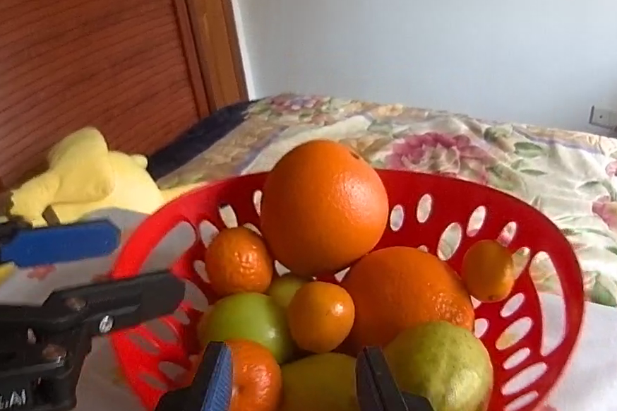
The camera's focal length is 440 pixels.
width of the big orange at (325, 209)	0.079 meters
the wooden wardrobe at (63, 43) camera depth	0.800 meters
